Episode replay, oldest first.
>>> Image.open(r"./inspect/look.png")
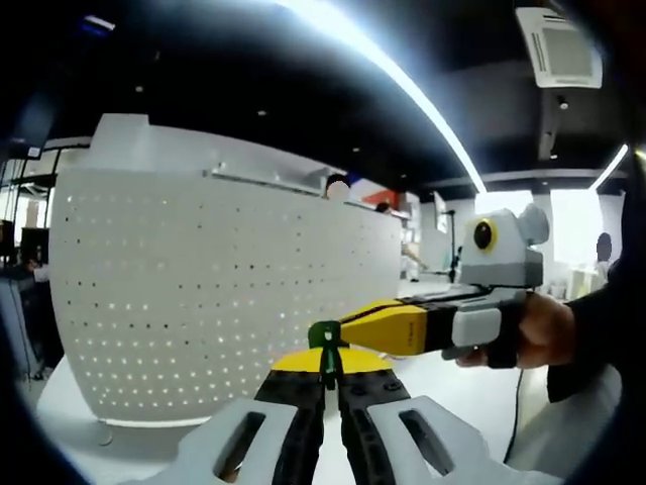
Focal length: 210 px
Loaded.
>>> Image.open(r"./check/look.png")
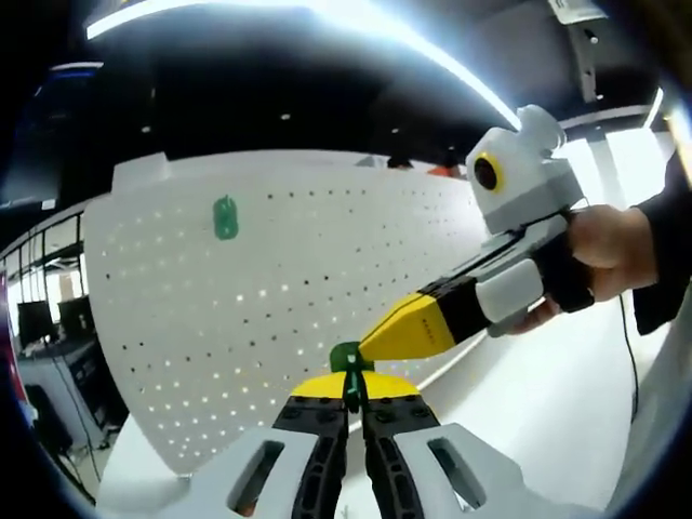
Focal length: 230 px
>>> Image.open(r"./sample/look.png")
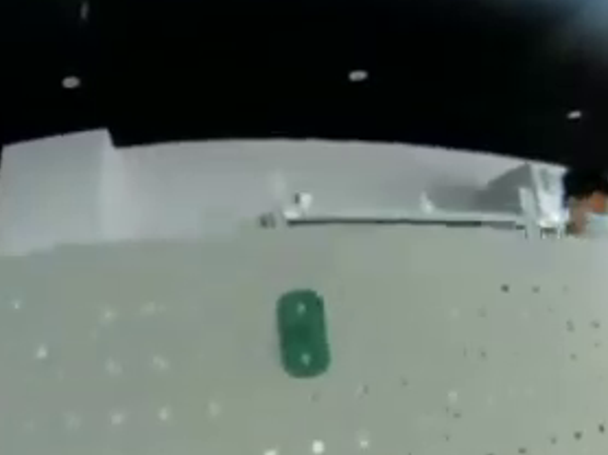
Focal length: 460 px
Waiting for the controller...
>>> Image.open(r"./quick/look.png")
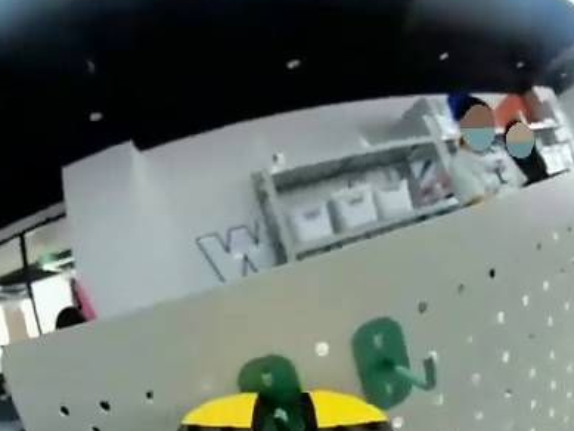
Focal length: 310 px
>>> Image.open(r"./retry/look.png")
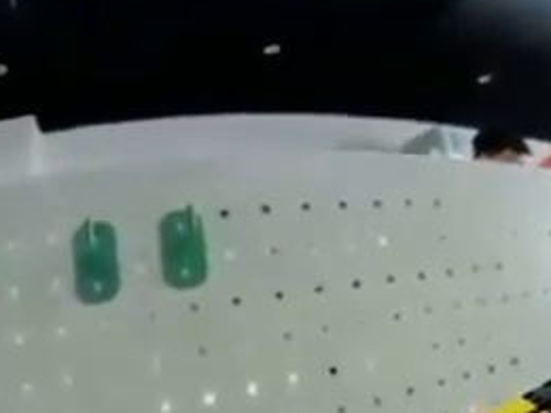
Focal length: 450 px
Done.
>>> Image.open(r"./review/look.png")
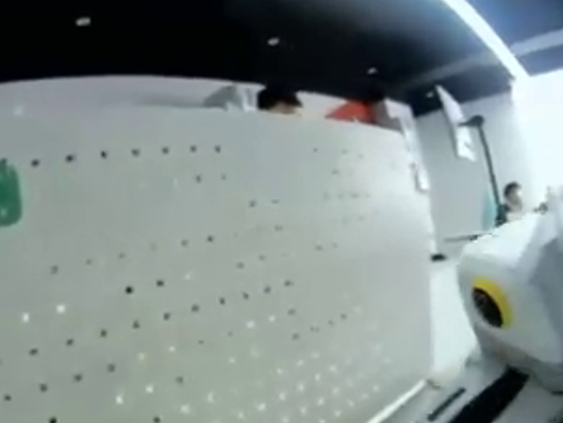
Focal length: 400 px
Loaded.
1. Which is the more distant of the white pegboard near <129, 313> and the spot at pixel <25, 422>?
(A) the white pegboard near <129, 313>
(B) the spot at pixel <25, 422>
(A) the white pegboard near <129, 313>
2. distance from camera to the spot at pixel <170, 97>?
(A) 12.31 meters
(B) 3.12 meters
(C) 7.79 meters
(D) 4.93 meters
(B) 3.12 meters
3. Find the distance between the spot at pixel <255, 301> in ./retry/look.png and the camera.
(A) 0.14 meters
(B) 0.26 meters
(B) 0.26 meters
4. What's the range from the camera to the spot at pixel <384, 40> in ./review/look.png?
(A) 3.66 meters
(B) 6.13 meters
(A) 3.66 meters
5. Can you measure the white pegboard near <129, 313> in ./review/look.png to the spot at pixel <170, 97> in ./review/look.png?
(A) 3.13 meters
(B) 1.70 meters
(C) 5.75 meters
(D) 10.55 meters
(A) 3.13 meters
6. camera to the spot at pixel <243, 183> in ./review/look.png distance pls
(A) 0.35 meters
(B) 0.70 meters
(A) 0.35 meters
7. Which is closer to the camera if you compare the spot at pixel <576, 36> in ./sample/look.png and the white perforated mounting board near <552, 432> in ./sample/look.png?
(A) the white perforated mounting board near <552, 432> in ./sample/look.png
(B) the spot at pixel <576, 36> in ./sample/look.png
(A) the white perforated mounting board near <552, 432> in ./sample/look.png
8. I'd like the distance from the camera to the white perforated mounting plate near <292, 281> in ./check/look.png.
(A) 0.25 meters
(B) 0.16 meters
(A) 0.25 meters
